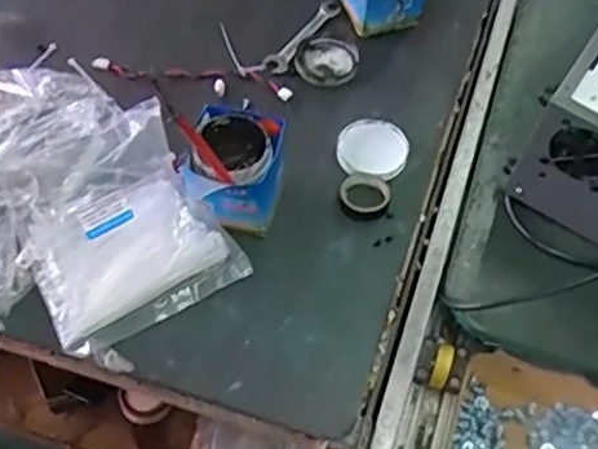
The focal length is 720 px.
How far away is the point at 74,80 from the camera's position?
0.912 m

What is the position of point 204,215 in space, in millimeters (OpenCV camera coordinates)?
(-104, -10, 802)

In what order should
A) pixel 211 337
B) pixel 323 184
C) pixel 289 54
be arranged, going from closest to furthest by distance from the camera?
pixel 211 337 < pixel 323 184 < pixel 289 54

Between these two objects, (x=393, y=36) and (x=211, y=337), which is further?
(x=393, y=36)

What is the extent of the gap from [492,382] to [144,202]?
0.442m

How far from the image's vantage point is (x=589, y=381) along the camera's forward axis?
0.779 metres

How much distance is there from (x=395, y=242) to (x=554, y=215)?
0.606 feet

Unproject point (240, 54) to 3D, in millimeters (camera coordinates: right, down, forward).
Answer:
(-78, -229, 992)

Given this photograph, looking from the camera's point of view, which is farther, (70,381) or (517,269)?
(70,381)

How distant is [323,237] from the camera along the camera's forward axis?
82.4 centimetres

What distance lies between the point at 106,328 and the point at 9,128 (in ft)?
0.840

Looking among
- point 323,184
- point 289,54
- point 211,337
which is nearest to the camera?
point 211,337

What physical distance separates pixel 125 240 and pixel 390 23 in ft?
1.583

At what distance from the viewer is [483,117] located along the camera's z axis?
0.941m

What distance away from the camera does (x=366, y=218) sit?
2.772 feet

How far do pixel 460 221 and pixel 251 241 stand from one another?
24.4 centimetres

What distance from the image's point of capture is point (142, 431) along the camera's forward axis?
104.2 centimetres

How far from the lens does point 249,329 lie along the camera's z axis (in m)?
0.767

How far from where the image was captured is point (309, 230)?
0.832 metres

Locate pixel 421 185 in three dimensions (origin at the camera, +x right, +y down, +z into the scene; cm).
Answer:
(15.0, -4.7, 87.9)

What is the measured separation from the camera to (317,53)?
98.5 cm

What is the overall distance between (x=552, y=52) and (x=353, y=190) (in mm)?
378

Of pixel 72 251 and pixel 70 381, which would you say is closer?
pixel 72 251
